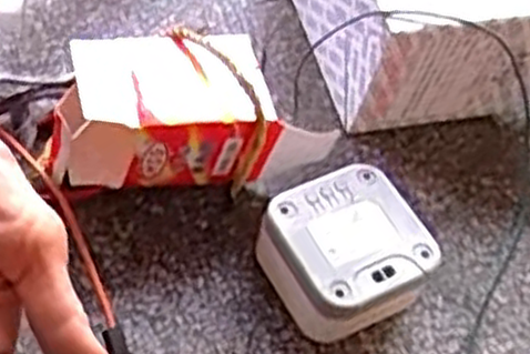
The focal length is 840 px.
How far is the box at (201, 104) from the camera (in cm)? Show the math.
Opposite edges: (50, 135), (339, 131)
Actual size ≈ 16.0 cm
Size in the image = sqrt((339 - 50)^2 + (135 - 131)^2) = 289 px
Depth = focal length * actual size / size in the image = 840 * 16.0 / 289 = 46.5 cm
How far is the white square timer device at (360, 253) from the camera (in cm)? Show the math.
Opposite edges: (304, 182), (387, 318)
Actual size ≈ 8.3 cm
Size in the image = sqrt((387 - 304)^2 + (318 - 182)^2) = 159 px
Depth = focal length * actual size / size in the image = 840 * 8.3 / 159 = 43.8 cm
